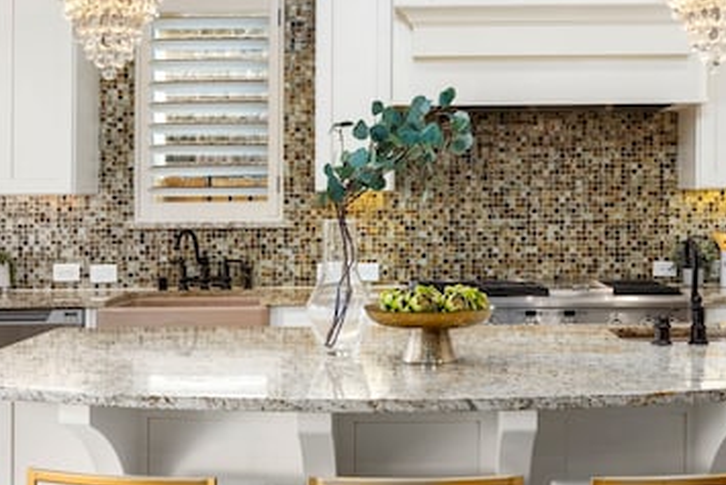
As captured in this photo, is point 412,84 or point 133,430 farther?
point 412,84

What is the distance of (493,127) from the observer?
526 cm

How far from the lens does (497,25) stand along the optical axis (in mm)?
4651

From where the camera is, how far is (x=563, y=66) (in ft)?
15.4

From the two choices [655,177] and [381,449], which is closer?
[381,449]

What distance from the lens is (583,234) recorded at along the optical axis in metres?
5.26

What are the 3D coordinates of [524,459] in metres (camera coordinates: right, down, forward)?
(0.38, 0.51, 2.56)

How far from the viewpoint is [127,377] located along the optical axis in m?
2.58

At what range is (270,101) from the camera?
5.28m

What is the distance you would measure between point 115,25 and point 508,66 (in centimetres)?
202

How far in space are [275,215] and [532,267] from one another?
1285mm

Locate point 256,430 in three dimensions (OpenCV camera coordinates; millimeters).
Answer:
(-270, 480, 2804)

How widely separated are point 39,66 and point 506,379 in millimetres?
3148

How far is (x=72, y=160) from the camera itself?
4.94m

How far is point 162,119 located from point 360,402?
10.6 ft

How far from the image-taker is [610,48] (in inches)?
182

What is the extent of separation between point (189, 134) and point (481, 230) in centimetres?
150

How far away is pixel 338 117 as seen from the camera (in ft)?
16.0

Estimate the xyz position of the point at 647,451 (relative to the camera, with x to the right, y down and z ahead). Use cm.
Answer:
(75, 55, 283)

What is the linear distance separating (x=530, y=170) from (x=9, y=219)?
2.54m

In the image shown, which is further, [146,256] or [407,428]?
[146,256]
